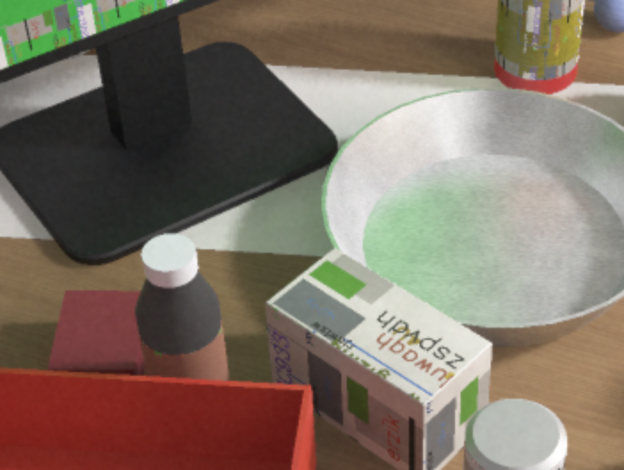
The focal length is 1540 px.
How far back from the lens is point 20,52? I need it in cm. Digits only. 103.5
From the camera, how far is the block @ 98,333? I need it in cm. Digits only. 99.1
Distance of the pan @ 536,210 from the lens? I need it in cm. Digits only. 109.3
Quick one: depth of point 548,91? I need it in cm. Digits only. 119.1
